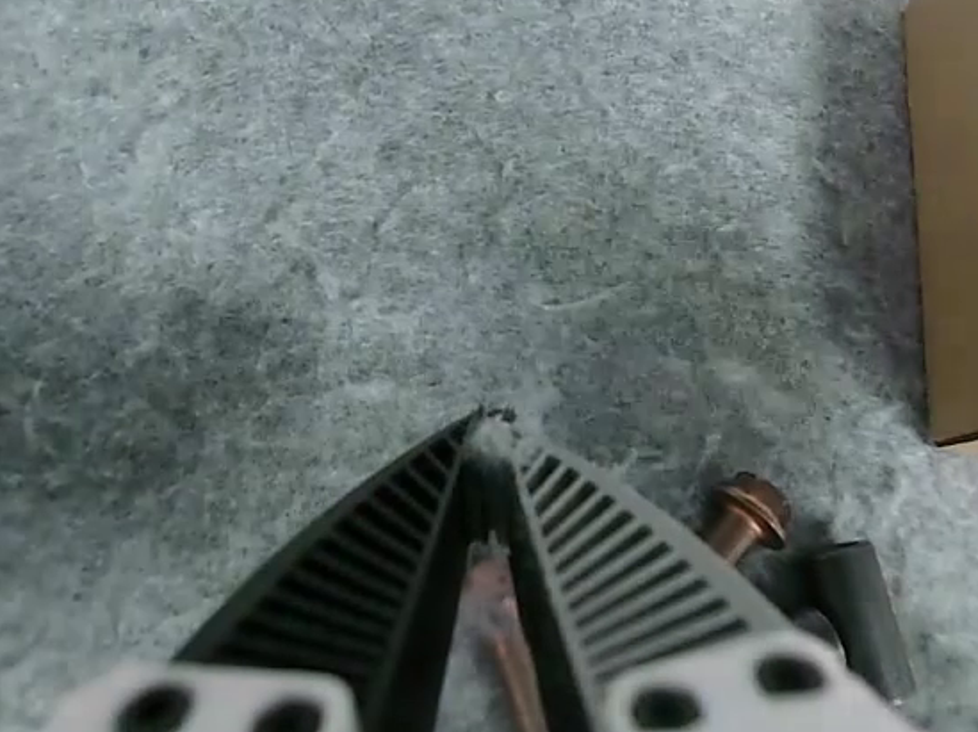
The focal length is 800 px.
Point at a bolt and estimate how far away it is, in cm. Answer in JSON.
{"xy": [750, 513], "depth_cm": 18.1}
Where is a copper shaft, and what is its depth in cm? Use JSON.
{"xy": [505, 647], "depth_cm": 17.2}
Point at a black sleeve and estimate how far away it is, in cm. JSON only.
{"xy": [863, 611], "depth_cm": 17.8}
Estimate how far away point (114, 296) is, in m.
0.180
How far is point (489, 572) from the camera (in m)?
0.175
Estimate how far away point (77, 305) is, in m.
0.178
